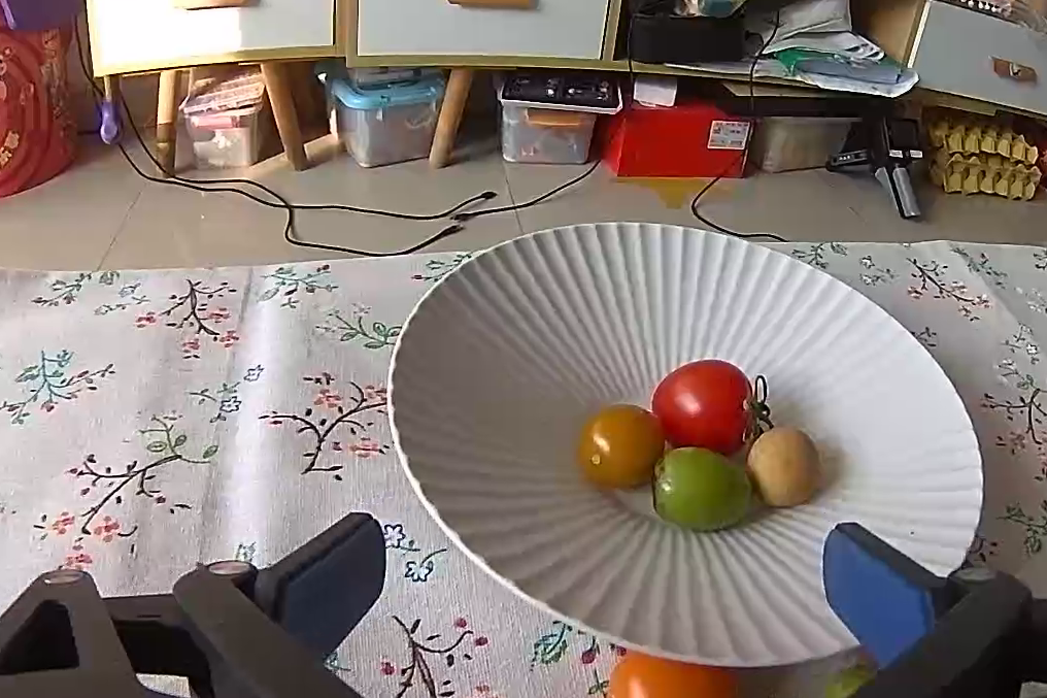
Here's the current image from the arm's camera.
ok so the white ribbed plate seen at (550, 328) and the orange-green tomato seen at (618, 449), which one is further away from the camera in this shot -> the white ribbed plate
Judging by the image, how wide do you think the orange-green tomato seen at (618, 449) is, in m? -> 0.028 m
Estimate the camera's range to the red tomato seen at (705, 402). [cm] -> 26.4 cm
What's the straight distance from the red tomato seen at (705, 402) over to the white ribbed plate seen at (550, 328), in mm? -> 72 mm
